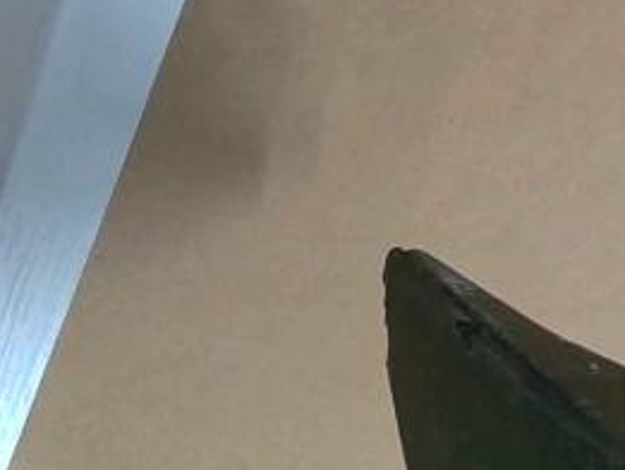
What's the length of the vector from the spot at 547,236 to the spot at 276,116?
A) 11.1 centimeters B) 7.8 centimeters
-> A
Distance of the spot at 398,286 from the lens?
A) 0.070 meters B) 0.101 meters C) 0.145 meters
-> C
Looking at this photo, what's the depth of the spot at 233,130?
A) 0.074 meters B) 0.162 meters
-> B
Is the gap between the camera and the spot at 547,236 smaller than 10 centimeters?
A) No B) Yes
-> A
